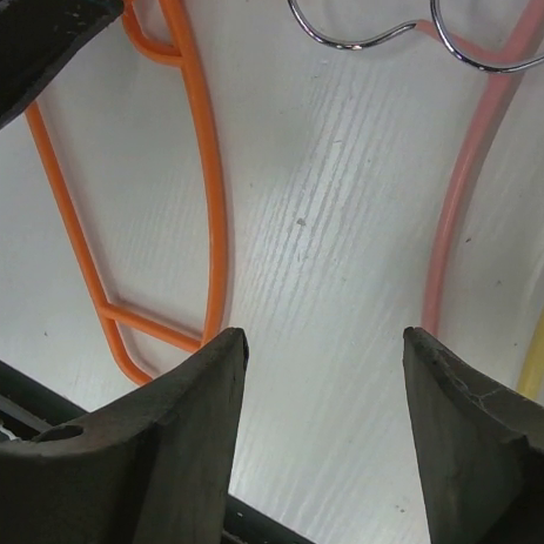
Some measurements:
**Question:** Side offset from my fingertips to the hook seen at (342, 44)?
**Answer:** Right 7 millimetres

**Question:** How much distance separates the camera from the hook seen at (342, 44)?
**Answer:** 194 millimetres

